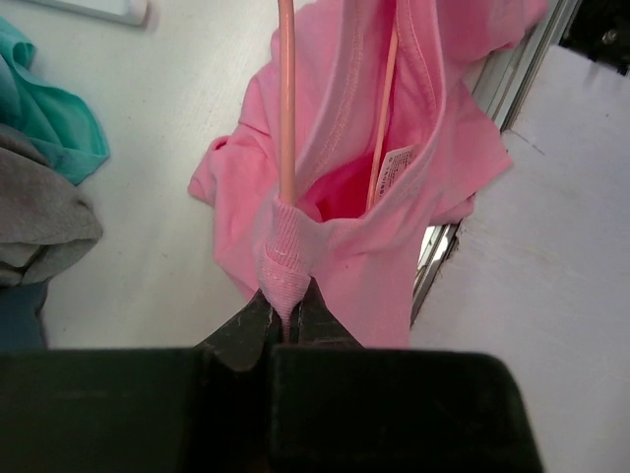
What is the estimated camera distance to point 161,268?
0.375 m

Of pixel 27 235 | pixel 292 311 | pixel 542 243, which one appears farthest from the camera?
pixel 542 243

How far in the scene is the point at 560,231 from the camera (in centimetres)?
36.0

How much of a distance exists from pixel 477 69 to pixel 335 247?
0.310 meters

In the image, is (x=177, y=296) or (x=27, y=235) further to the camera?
(x=177, y=296)

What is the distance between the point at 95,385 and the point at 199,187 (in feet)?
1.140

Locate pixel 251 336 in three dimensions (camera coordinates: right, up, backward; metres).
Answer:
(-0.013, -0.022, -0.087)

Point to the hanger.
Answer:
[286,99]

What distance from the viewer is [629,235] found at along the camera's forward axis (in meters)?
0.359

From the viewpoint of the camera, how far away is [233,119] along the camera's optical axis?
0.374 meters

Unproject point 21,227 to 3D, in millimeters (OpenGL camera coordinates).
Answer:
(-224, 10, -299)

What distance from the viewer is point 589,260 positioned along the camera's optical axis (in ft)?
1.178

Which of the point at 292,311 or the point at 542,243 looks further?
the point at 542,243

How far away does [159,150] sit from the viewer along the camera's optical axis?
1.234 feet

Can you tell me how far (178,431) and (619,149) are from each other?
1.498 ft

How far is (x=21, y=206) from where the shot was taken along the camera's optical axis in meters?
0.307

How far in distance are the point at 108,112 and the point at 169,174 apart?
0.288ft

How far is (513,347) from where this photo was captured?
0.361 meters
